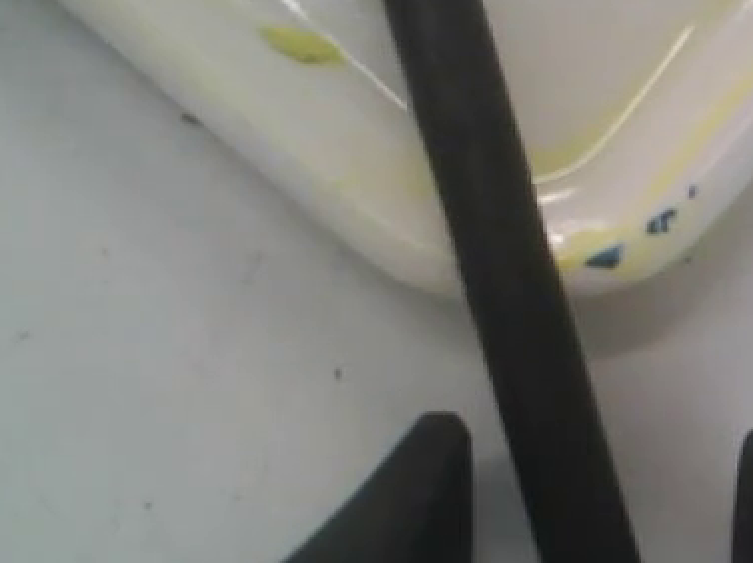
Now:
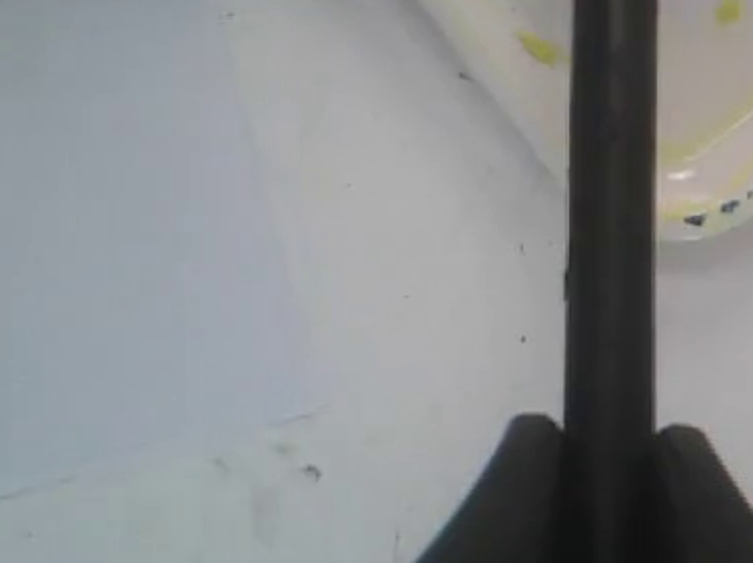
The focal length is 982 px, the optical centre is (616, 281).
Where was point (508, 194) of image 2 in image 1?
[295, 291]
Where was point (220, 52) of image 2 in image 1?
out of view
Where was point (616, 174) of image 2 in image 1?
moved
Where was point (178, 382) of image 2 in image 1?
out of view
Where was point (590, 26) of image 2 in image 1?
moved
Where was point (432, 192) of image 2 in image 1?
[167, 319]
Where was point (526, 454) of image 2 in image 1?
on the gripper
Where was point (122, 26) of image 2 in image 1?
out of view
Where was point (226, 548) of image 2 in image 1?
out of view
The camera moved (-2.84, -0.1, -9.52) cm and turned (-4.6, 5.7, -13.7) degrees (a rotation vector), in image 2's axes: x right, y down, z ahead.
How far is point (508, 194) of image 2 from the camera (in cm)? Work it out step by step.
In image 1: (295, 291)
Lens distortion: small
Corrected for the turn = (295, 291) rotated by (4.6, -5.7, 13.7) degrees = (198, 120)
Parallax in x = 198 − 508 = -310 px
Pixels from centre = 198 − 616 = -418 px
Depth = (focal length × move right − pixels from centre × move ahead) ÷ parallax = (982 × (-2.84) − (-418) × (-9.52)) ÷ (-310) = (-2788.88 − 3979.36) ÷ (-310) = -6768.24 ÷ (-310) = 21.8 cm
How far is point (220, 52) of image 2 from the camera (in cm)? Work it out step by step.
In image 1: out of view, so can't triangulate
Estimated depth ≈ 21.4 cm
